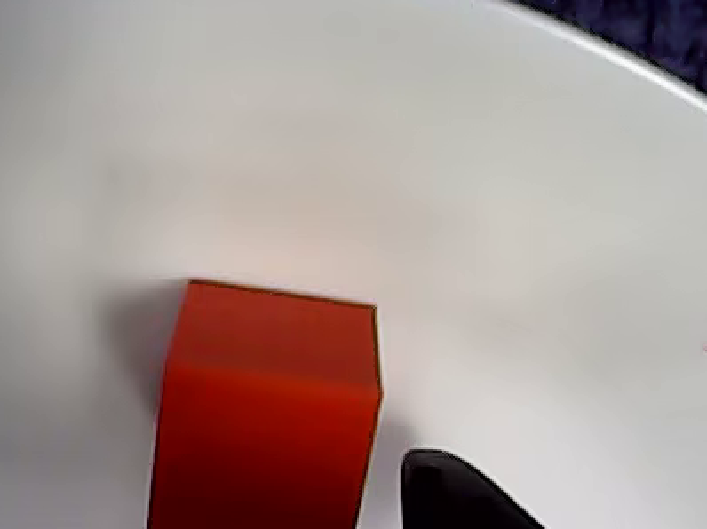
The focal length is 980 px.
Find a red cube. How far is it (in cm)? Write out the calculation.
Pixel: (270, 380)
Edge pixels: (160, 412), (371, 442)
Apparent size = √((371 − 160)² + (442 − 412)²) = 213 px
Physical size ≈ 2.0 cm
Distance = focal length × physical size ÷ apparent size = 980 × 2.0 ÷ 213 = 9.2 cm
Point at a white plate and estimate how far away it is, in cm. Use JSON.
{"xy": [77, 116], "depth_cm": 9.0}
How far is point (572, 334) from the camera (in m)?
0.098
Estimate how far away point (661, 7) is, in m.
0.089
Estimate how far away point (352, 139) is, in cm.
9.1
